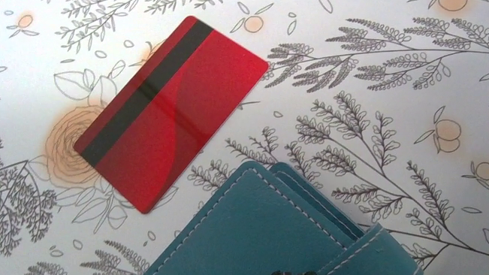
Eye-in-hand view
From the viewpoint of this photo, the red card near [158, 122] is 14.7 cm away.
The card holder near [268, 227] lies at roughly 10.7 cm from the camera.
